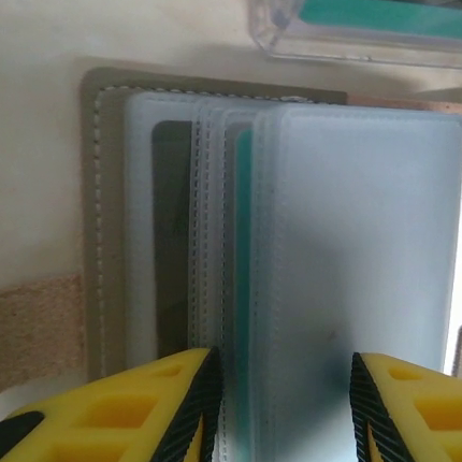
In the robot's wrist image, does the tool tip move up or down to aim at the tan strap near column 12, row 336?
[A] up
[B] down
[A] up

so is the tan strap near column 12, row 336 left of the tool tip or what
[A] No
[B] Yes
[B] Yes

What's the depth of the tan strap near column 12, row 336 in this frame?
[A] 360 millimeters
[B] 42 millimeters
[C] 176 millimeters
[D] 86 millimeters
[D] 86 millimeters

